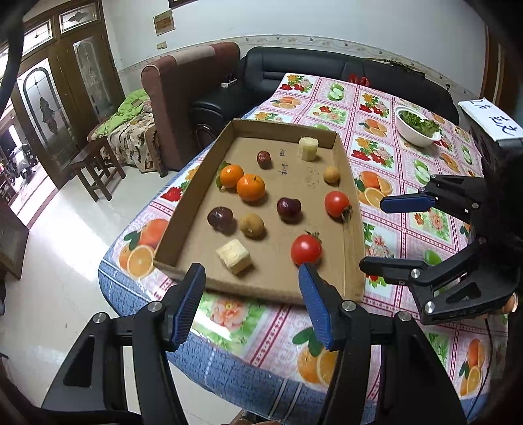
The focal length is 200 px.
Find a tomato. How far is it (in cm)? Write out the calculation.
Pixel: (306, 248)
Edge pixels: (290, 252), (321, 244)
Size in the image = sqrt((321 - 290)^2 + (252 - 244)^2) = 32 px
Real size: about 3.3 cm
Depth = focal length * real size / size in the image = 200 * 3.3 / 32 = 20.6 cm
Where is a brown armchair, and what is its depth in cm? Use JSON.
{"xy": [182, 76], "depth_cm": 106.6}
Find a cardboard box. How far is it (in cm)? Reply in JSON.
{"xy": [189, 241], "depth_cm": 23.7}
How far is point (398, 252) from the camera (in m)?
0.212
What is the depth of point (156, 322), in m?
0.065
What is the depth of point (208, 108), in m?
1.216
